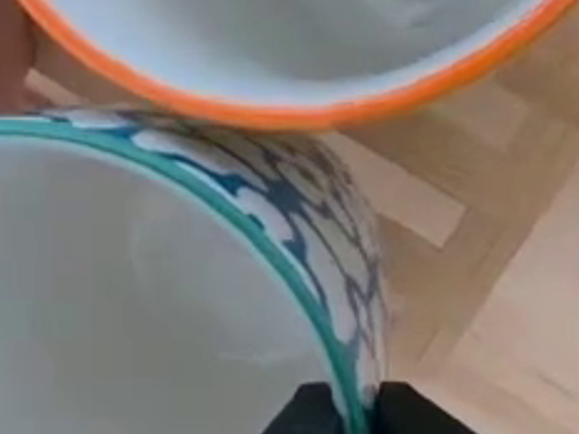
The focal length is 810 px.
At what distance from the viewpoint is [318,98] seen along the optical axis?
0.295 ft

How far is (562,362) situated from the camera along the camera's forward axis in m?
0.354

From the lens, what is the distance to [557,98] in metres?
0.340

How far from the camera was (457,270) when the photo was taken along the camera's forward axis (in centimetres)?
36.2

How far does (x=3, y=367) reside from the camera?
0.141 metres

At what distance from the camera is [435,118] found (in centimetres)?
35.6

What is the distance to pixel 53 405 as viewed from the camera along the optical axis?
146 millimetres

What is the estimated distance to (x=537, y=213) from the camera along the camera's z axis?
0.348m

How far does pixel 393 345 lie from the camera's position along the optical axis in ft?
1.232

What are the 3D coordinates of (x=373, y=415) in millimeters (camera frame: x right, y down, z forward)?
(11, 25, 102)
